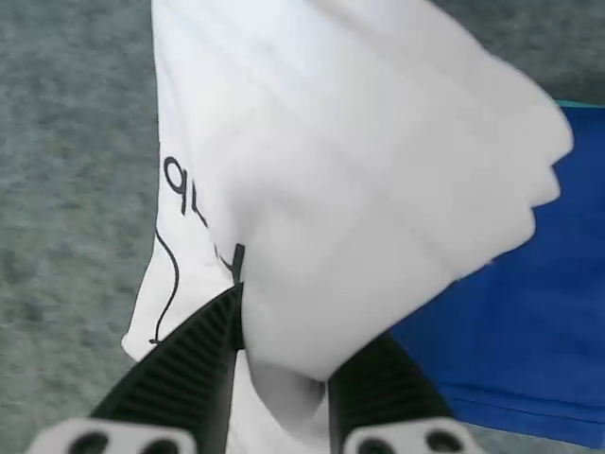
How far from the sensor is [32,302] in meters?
0.25

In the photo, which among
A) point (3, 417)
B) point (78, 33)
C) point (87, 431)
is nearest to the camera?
point (87, 431)

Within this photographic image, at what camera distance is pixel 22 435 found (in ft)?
0.87

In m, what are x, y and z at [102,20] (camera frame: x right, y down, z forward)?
(-0.113, -0.112, 0.230)

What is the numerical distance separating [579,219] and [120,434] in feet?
0.67

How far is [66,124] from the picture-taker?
9.34 inches

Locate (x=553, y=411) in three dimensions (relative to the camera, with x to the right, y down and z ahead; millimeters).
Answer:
(115, 88, 204)

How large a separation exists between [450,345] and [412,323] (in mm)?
22

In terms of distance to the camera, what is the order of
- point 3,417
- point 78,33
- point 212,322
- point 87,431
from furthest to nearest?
point 3,417
point 78,33
point 212,322
point 87,431

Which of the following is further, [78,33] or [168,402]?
[78,33]

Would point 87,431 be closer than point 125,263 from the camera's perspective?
Yes

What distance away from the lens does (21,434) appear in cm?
26.6

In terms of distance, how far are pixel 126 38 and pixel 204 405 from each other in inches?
8.49

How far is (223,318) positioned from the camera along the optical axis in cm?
11.0

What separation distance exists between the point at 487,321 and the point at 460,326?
1.3 centimetres

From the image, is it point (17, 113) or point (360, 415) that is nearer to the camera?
point (360, 415)

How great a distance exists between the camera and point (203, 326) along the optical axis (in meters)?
0.11

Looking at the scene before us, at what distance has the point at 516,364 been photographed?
0.686 ft

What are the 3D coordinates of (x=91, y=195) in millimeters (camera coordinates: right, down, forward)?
(-126, -18, 243)

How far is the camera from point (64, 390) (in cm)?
26.1

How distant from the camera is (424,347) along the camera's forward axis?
220 millimetres

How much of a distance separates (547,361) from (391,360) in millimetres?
148

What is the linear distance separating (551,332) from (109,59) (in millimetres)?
267
